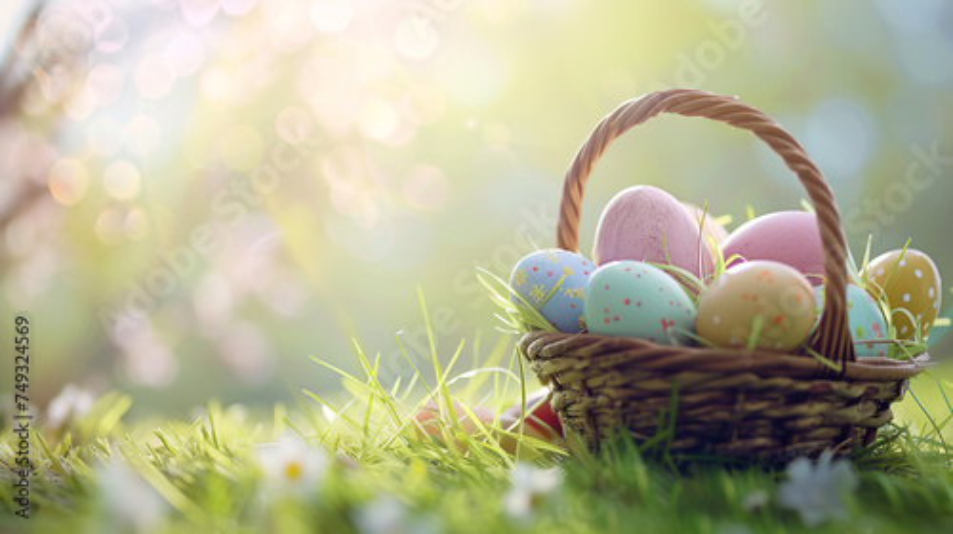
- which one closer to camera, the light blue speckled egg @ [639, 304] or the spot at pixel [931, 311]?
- the light blue speckled egg @ [639, 304]
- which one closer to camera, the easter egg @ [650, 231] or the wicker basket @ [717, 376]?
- the wicker basket
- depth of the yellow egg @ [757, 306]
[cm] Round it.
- around 47cm
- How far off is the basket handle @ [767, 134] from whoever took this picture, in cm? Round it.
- around 52cm
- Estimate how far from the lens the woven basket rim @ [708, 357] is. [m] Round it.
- around 0.46m
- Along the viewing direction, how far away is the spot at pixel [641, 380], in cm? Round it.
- around 48cm
